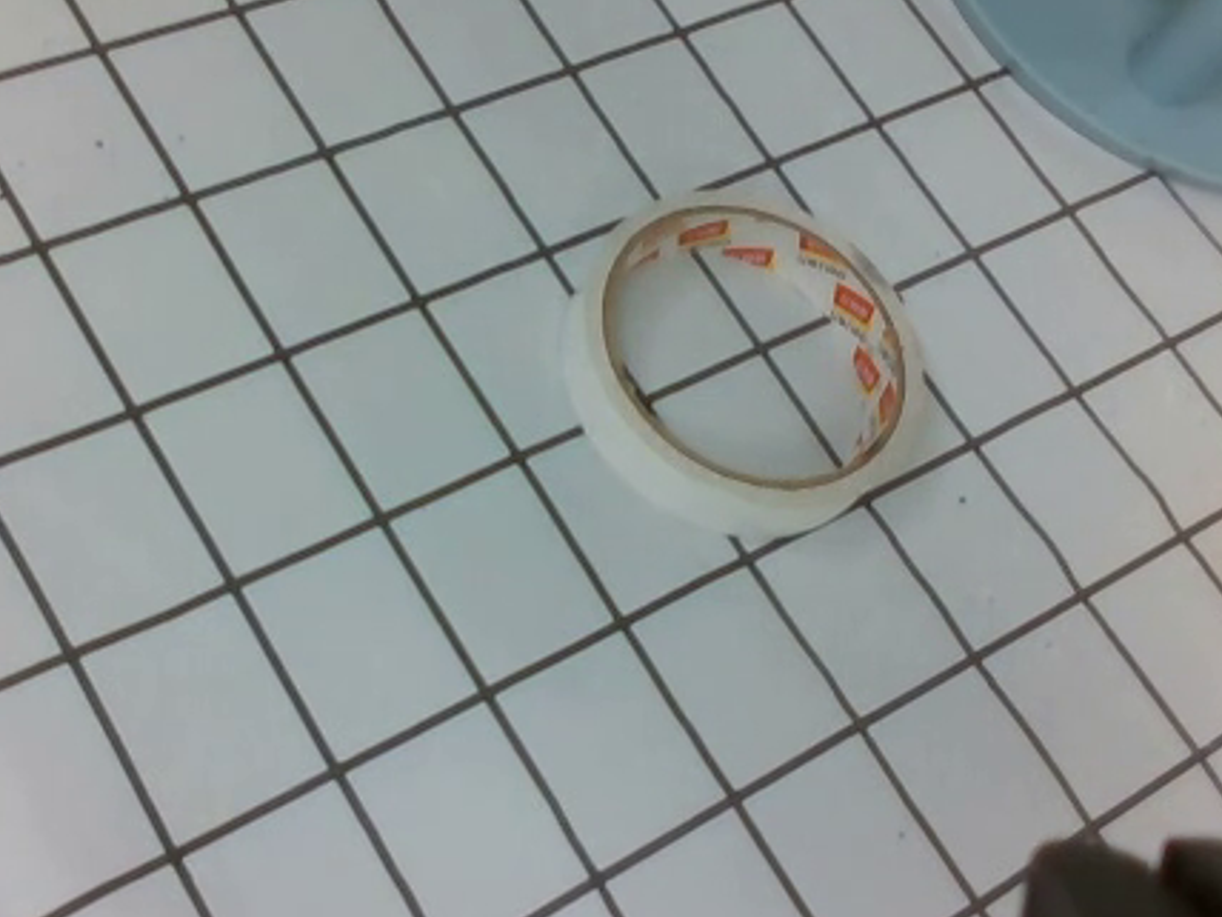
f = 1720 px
Give your best guess for how wide the tape roll is.
roughly 86 millimeters
Say the depth of the tape roll.
Estimated at 438 millimeters.
